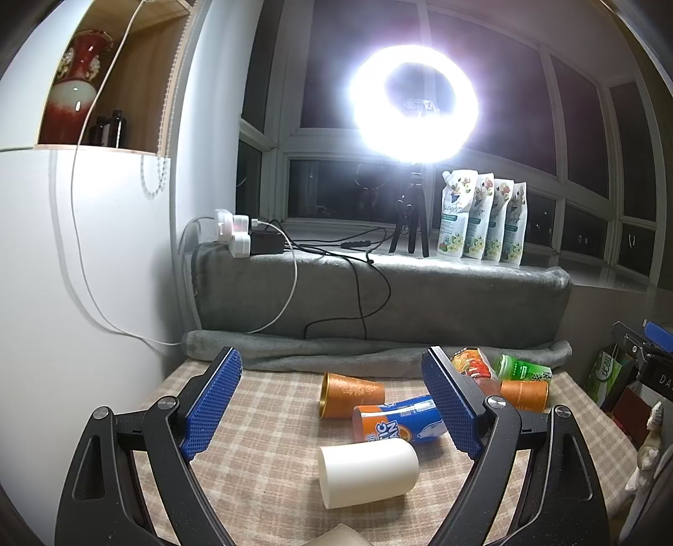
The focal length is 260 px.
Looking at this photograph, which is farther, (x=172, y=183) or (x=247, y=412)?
(x=172, y=183)

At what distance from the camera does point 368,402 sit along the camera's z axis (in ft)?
1.060

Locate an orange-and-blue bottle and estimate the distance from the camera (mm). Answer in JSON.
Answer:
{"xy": [399, 422], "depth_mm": 269}

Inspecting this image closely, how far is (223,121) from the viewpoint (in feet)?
1.837

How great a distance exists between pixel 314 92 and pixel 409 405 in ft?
4.221

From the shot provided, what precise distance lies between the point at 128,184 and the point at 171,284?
232 mm

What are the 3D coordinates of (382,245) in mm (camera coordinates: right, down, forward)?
(116, -76, 581)

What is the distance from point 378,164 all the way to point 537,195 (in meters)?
0.951

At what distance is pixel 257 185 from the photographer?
3.509 ft

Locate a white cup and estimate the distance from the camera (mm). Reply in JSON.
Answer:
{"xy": [367, 473], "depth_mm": 194}

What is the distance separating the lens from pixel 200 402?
7.3 cm

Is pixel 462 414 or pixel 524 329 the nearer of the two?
pixel 462 414

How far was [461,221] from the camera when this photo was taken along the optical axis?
1.855 ft

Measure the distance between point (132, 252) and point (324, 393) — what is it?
0.394 m

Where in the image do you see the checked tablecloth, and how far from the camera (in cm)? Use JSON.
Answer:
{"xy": [261, 475], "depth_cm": 23.2}

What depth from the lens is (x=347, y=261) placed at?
1.460 feet

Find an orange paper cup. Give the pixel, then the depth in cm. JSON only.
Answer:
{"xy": [351, 395], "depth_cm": 32.3}

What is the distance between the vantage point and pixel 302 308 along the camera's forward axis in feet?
1.522

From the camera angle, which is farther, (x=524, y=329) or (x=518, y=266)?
(x=518, y=266)

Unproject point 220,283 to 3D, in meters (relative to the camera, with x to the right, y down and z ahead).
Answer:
(-0.212, 0.008, 0.464)

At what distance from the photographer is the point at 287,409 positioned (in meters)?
0.352
